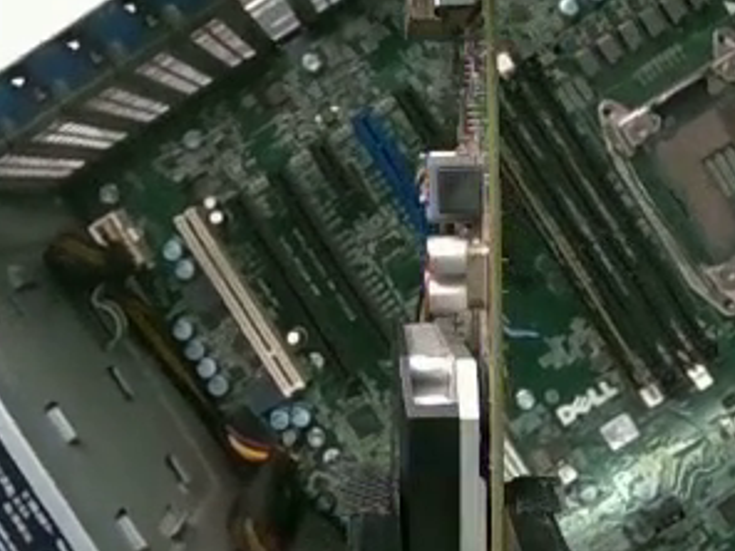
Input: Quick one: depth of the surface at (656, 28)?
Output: 390 millimetres
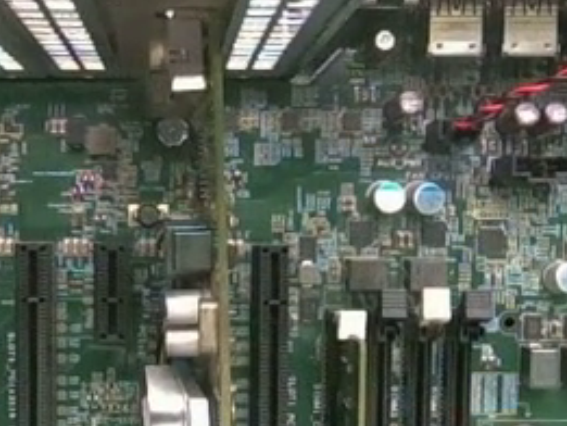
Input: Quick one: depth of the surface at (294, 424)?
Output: 229 millimetres
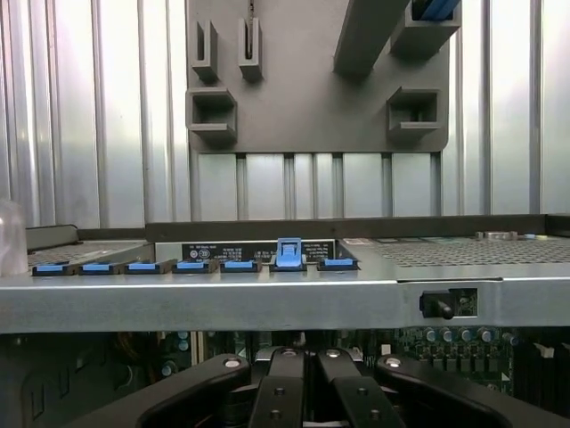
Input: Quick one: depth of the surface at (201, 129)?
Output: 252 millimetres
